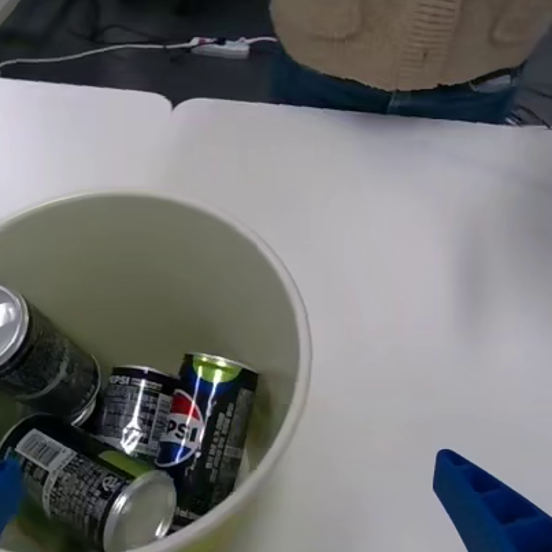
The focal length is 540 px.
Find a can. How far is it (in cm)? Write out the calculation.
Position in the image: (3, 339)
Edges: (5, 390), (40, 314)
Span in pixels = sqrt((40 - 5)^2 + (390 - 314)^2) = 84 px
Actual span: about 4.6 cm
Distance from the camera = focal length * actual span / span in pixels = 540 * 4.6 / 84 = 29.6 cm
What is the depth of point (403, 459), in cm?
46.0
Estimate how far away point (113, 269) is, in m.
0.353
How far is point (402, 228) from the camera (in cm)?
59.8
